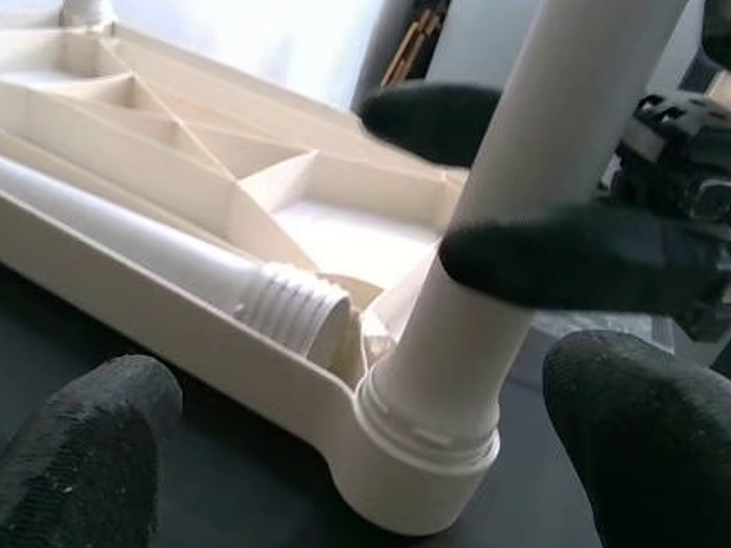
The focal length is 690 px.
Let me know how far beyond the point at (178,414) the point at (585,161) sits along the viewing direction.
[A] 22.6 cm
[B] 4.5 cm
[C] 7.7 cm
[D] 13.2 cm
C
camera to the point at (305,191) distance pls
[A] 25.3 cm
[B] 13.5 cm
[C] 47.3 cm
C
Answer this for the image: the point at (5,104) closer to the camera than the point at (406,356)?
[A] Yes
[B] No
B
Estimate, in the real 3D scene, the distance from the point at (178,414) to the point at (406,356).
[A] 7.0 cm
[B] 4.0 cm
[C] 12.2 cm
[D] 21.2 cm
C
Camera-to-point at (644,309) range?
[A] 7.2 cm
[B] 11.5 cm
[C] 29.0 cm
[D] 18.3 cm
D
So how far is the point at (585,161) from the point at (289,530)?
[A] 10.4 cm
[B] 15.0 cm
B
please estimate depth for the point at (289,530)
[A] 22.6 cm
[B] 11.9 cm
A
